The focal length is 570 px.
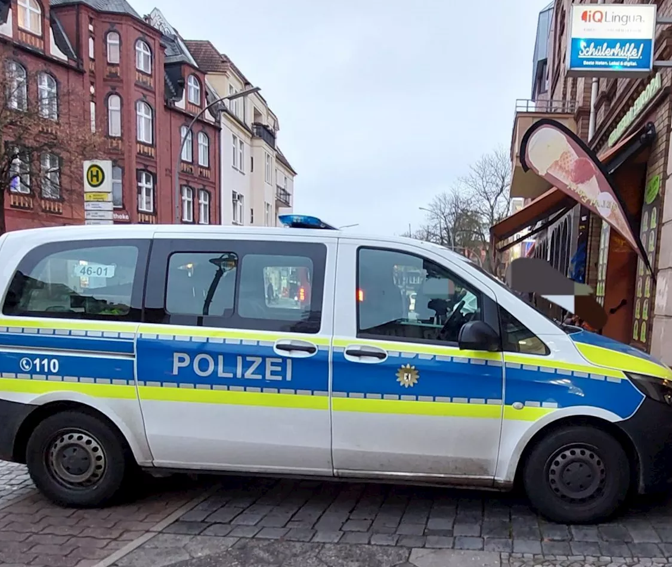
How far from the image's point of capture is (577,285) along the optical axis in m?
8.99

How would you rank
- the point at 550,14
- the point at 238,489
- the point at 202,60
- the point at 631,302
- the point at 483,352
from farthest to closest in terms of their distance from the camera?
the point at 202,60 → the point at 550,14 → the point at 631,302 → the point at 238,489 → the point at 483,352

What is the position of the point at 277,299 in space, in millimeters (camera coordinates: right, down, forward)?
(-409, 112, 3990)

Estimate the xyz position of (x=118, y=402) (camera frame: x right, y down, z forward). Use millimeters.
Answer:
(-1531, 838, 4011)

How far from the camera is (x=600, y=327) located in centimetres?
835

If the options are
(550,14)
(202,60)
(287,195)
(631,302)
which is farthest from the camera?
(287,195)

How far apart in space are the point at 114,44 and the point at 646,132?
28613 mm

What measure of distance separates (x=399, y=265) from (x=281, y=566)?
6.66ft

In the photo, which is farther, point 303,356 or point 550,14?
point 550,14

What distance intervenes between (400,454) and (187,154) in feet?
111

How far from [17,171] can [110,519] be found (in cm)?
1663

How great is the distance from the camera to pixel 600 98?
32.4 feet

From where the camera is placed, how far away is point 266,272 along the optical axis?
13.1ft

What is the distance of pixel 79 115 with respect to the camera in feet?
70.5

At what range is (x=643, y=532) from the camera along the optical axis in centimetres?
373

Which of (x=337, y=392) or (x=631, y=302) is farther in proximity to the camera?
(x=631, y=302)

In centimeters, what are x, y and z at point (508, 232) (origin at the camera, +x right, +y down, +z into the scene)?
(304, -90, 1004)

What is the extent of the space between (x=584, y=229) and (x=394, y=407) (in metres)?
8.16

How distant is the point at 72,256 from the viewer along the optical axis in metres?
4.17

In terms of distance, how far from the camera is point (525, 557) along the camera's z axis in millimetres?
3419

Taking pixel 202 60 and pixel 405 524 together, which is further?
pixel 202 60

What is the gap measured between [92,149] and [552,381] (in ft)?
58.5

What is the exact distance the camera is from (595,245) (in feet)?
33.7
